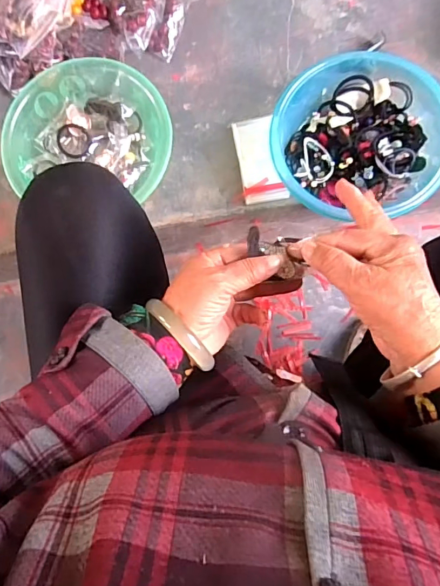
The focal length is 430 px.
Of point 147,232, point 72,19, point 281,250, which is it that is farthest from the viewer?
point 72,19

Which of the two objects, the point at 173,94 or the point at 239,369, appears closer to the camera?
the point at 239,369

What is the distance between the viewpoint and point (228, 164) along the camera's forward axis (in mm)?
657

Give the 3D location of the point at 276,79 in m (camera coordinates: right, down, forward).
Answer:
(0.080, -0.321, 0.676)

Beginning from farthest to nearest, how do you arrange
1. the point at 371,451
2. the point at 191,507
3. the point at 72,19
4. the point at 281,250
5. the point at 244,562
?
the point at 72,19 → the point at 281,250 → the point at 371,451 → the point at 191,507 → the point at 244,562

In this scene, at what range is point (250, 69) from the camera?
2.228 ft

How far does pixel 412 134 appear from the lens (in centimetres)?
63.3

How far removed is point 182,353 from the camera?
1.099ft

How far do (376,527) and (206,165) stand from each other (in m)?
0.56

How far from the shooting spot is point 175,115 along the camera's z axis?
0.67m

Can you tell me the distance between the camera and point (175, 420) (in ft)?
1.04

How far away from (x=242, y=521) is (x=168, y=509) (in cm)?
3.5

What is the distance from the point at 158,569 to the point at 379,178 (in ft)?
1.87

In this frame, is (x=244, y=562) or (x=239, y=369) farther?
(x=239, y=369)

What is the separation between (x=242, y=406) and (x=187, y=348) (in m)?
0.06

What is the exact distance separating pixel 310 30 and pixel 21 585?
30.25 inches

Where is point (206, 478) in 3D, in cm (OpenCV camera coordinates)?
(-0.8, 9.3, 21.4)

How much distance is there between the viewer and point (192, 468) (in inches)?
8.71

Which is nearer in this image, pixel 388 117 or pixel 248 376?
pixel 248 376

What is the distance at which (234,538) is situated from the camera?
0.19m

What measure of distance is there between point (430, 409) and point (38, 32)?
26.30 inches

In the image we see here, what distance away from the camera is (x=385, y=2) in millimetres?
701

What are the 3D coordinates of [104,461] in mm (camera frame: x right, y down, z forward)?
(-66, 95, 234)
